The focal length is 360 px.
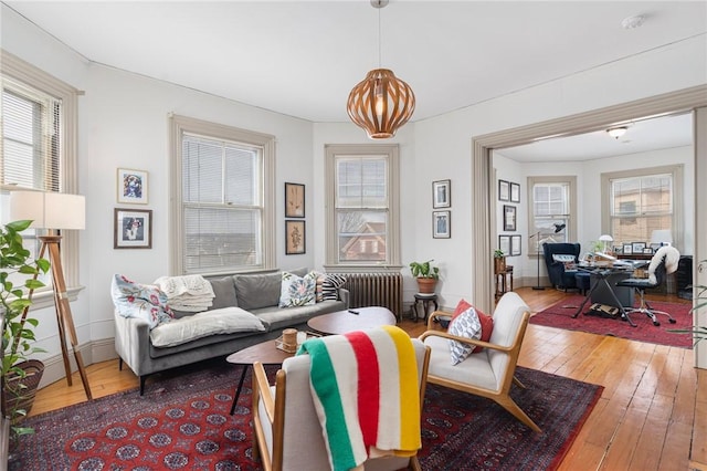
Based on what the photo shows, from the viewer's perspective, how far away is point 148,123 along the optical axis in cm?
381

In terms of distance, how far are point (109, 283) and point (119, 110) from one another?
175cm

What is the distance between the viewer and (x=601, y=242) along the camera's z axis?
23.8ft

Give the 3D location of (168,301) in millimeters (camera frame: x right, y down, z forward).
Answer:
(-1763, 626, 3426)

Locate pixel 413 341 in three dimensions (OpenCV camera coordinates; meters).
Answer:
(0.27, 0.47, 1.61)

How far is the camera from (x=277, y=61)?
3.47 meters

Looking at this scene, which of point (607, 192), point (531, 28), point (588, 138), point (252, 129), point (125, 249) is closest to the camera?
point (531, 28)

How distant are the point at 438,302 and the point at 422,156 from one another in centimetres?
214

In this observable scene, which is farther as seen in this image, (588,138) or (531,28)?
(588,138)

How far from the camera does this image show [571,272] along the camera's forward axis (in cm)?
713

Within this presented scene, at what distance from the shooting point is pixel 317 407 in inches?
53.7

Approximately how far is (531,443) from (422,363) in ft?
3.82

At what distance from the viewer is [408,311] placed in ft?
17.5

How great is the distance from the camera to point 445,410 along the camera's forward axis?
2568 millimetres

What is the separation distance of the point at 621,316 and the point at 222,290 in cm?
543

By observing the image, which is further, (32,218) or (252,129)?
(252,129)

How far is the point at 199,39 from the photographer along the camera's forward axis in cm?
306

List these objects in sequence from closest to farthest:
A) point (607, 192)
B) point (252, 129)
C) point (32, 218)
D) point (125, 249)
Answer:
point (32, 218) → point (125, 249) → point (252, 129) → point (607, 192)

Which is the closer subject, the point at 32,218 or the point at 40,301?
the point at 32,218

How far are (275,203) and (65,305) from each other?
2574 mm

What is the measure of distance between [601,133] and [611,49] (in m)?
3.00

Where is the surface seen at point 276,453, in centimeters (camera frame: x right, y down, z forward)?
(-30, 84, 138)

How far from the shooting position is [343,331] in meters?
2.98
